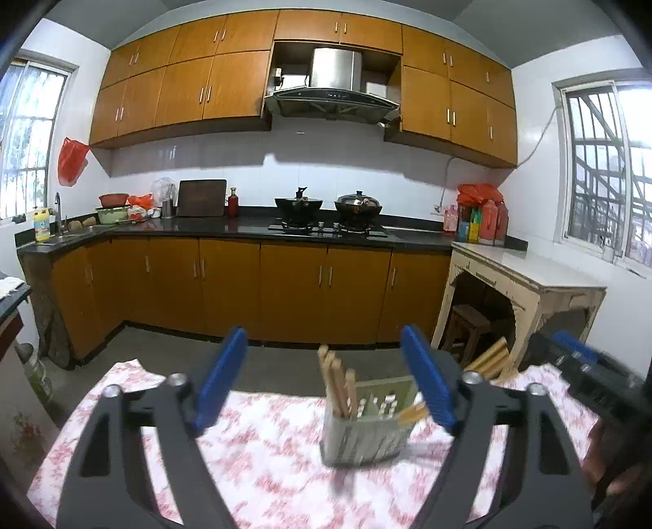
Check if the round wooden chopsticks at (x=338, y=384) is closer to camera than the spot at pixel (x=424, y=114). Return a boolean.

true

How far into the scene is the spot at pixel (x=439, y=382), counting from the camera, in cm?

8.2 centimeters

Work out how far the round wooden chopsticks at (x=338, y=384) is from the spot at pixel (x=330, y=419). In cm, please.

11.0 centimeters

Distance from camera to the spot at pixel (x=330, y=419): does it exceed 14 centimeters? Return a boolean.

true

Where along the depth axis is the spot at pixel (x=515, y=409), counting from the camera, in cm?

6.1 centimeters

